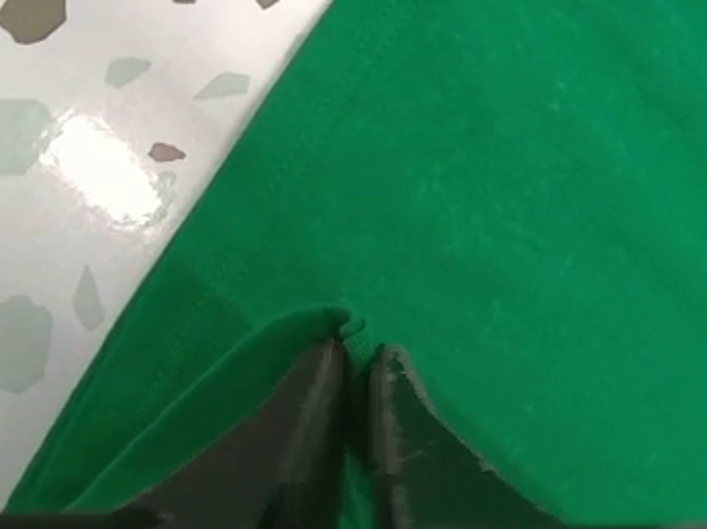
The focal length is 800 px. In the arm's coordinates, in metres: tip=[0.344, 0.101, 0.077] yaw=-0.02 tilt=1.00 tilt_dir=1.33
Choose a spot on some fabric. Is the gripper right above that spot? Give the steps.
Fabric: pixel (654, 99)
Going straight down, the gripper lands at: (287, 347)
Error right in the image: about 0.117 m
Error up in the image: about 0.078 m
Image right, in the arm's axes = (cos(yaw), sin(yaw)) = (cos(-0.02), sin(-0.02)) = (1.000, -0.020)
Image up, in the arm's axes = (-sin(yaw), cos(yaw)) = (0.020, 1.000)
Move = error right * image right + error up * image up = 0.117 * (1.000, -0.020) + 0.078 * (0.020, 1.000) = (0.119, 0.076) m
New position = tip + move = (0.344, 0.101) + (0.119, 0.076) = (0.463, 0.177) m
Length of the move = sqrt(0.119^2 + 0.076^2) = 0.141 m
Lined up (within 0.02 m)? 0.141 >= 0.02, so no
